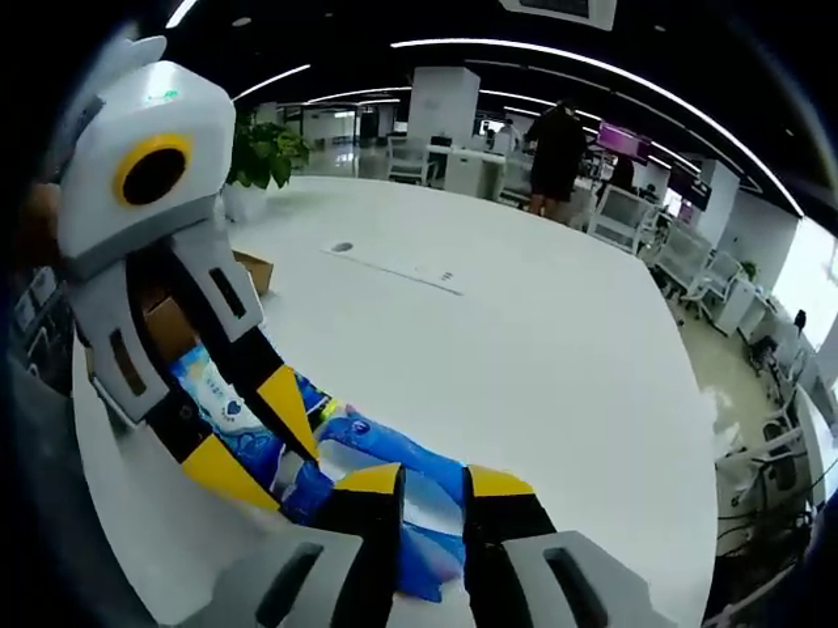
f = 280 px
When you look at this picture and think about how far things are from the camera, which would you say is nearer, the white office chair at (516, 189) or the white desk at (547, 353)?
white desk
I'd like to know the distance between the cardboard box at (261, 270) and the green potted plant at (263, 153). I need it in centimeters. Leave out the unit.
44.0
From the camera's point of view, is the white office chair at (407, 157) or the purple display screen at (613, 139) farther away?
white office chair
